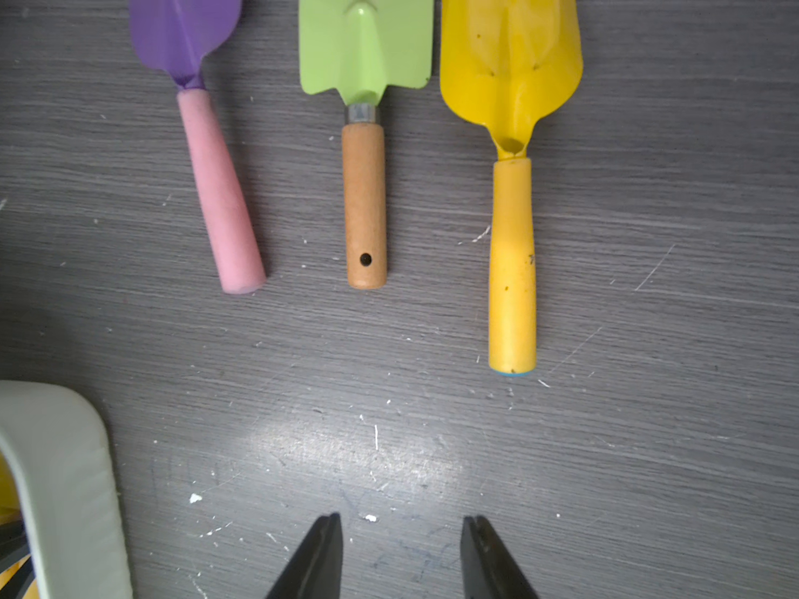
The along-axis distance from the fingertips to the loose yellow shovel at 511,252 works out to 4 inches.
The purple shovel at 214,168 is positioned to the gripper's left.
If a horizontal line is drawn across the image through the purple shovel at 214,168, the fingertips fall below it.
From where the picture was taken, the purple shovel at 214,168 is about 8 inches away.
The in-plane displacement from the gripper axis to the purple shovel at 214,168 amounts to 4 inches left and 3 inches up.
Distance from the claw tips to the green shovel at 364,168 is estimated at 6 inches.
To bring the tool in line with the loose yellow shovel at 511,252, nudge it right.
